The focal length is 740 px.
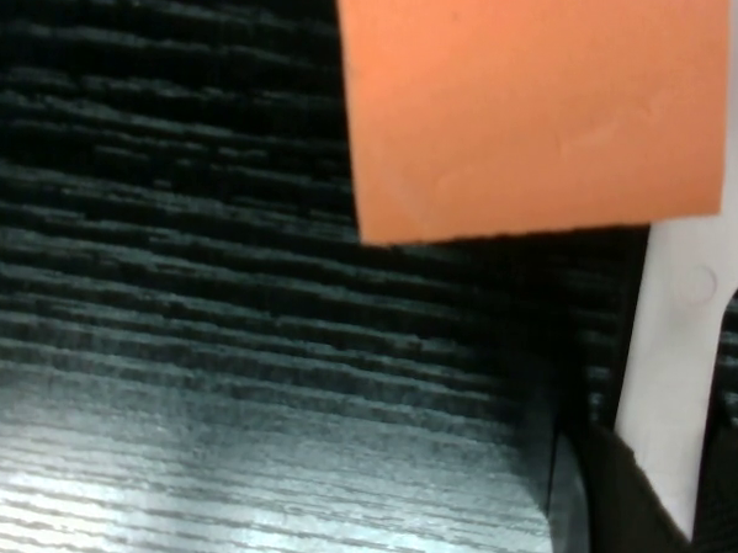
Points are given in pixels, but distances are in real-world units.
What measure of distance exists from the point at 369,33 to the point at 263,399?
0.216ft

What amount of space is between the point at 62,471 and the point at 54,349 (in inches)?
0.86

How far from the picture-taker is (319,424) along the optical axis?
0.407 feet

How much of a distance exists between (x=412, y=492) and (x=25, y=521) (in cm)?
6.7

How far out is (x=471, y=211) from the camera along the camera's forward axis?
0.266 ft

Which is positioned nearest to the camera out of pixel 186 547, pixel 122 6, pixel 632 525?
pixel 632 525

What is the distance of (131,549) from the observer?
0.425ft

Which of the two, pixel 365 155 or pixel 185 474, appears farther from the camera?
pixel 185 474

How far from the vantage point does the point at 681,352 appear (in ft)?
0.37

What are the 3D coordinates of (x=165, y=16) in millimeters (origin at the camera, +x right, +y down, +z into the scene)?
(-29, -38, 109)

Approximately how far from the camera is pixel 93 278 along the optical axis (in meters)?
0.12

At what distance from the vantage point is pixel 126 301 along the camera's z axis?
0.390 feet

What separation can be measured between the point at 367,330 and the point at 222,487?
1.47 inches

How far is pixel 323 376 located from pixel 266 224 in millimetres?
27

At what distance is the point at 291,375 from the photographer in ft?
0.40

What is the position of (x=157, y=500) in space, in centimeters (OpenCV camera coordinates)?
(-3.6, 3.8, 12.7)

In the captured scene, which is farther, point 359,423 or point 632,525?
point 359,423

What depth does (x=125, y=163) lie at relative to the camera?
114 mm

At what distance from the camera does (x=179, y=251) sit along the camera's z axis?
4.61 inches

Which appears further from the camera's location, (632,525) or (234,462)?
(234,462)

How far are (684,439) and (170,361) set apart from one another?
81 mm

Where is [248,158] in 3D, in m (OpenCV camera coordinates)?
(-0.018, -0.018, 0.114)

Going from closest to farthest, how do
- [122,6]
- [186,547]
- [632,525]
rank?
1. [632,525]
2. [122,6]
3. [186,547]
